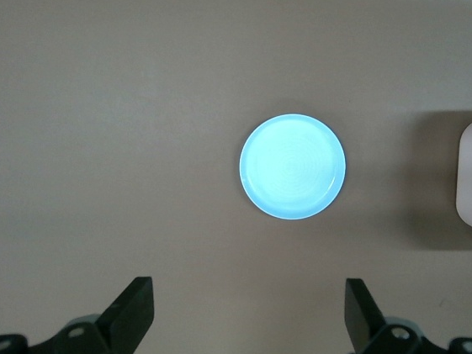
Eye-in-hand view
### Width across the pale blue plate, please. Use centimeters. Round it.
19

### Tell me how far into the scene the pale blue plate sits, measured from the camera. Use centimeters. Round it.
58

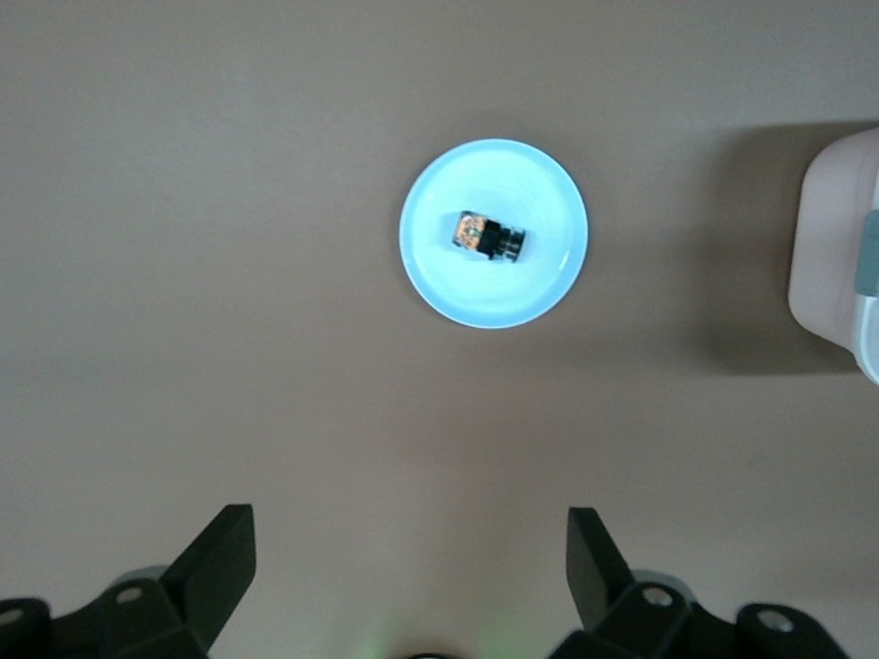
### Tell me how far into the scene the pale blue plate sits, measured from the camera. Use centimeters. Round it.
52

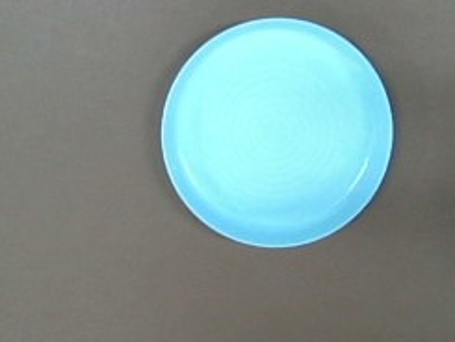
### Tell me how far into the scene the pale blue plate sits, measured from the camera. Use centimeters. Round it.
59

